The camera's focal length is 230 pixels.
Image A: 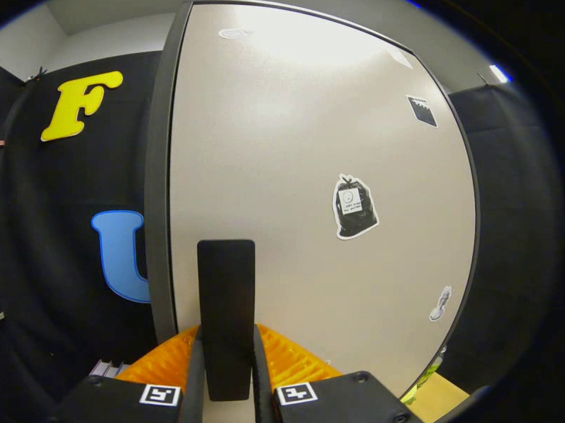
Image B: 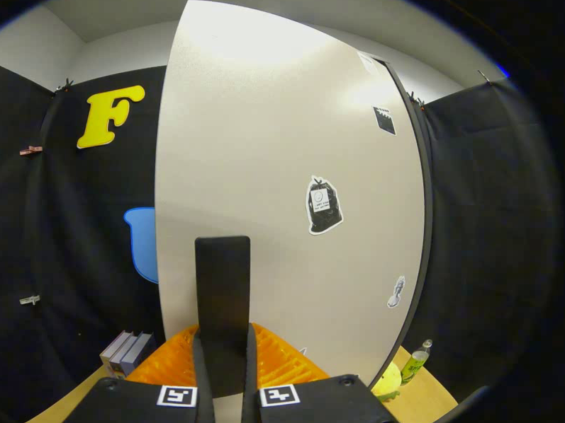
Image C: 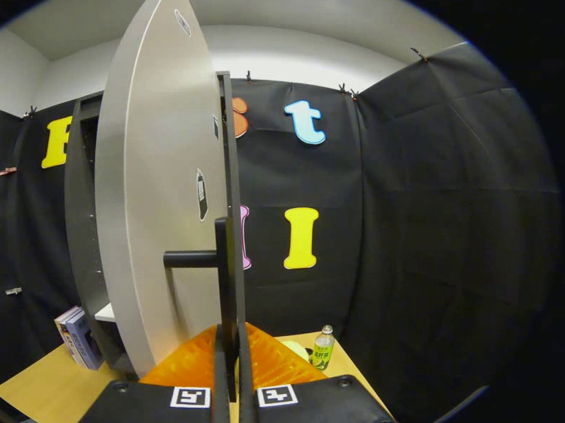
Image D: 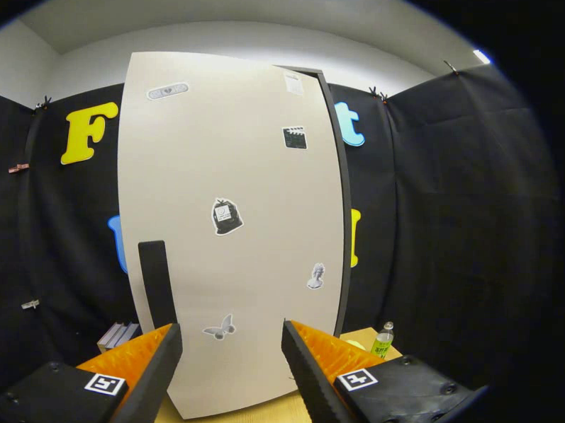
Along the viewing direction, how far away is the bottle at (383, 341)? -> 587 millimetres
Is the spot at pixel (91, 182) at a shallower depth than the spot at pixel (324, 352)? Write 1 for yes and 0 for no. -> 0
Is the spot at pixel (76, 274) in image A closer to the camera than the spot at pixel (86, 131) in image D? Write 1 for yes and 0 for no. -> 1
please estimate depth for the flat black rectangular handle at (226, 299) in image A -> 106 millimetres
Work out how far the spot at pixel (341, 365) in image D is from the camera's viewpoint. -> 85 millimetres
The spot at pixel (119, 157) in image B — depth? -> 639 millimetres
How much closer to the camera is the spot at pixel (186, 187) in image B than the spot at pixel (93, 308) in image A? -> 296 millimetres
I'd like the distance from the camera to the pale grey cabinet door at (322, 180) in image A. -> 161 millimetres
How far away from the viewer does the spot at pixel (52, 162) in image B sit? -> 554 millimetres
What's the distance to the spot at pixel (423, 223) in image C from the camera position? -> 785 millimetres
